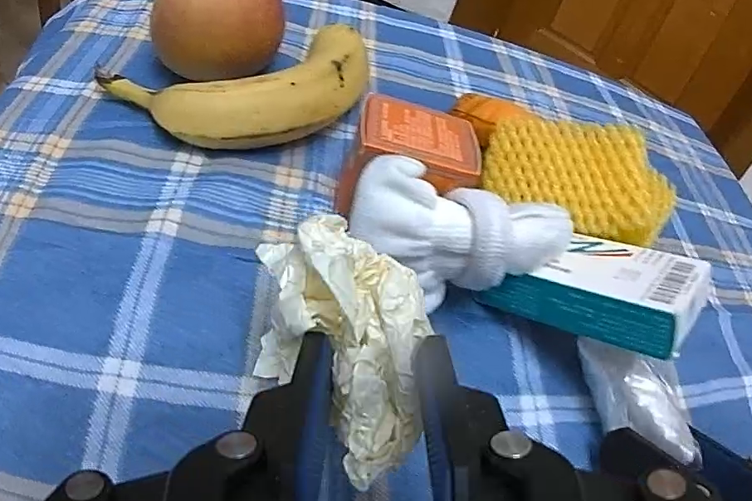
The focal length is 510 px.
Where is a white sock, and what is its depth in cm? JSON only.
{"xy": [454, 226], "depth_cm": 16.4}
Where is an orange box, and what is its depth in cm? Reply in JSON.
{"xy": [417, 143], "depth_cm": 19.8}
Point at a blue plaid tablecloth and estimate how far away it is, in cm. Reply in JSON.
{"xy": [56, 268], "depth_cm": 16.1}
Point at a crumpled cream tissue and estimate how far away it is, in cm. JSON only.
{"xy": [363, 326], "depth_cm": 11.3}
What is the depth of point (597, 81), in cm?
42.6
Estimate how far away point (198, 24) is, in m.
0.221
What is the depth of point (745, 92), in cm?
118.5
